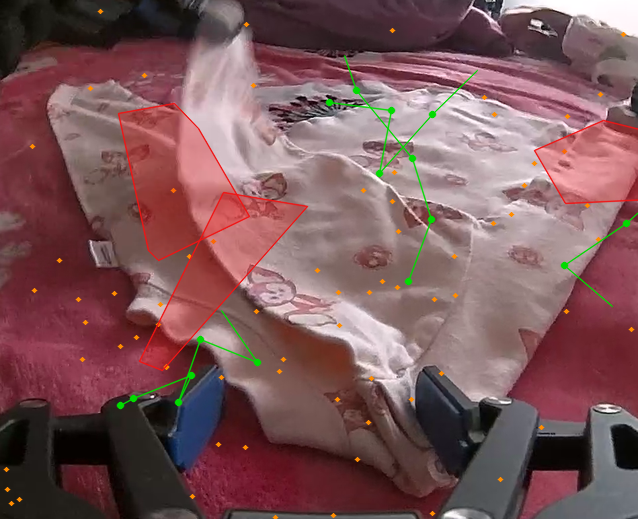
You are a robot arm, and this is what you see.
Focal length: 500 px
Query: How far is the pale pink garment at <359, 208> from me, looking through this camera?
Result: 9.3 inches
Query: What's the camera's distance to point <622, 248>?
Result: 9.0 inches
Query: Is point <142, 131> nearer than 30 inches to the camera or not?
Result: yes
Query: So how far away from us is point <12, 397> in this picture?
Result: 5.7 inches
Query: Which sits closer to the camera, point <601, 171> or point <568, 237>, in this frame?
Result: point <568, 237>
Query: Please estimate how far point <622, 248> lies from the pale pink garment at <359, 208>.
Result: 5.6 inches
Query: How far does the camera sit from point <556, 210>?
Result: 9.6 inches
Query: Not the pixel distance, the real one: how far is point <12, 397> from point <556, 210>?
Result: 10.4 inches
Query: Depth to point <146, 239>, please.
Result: 9.0 inches
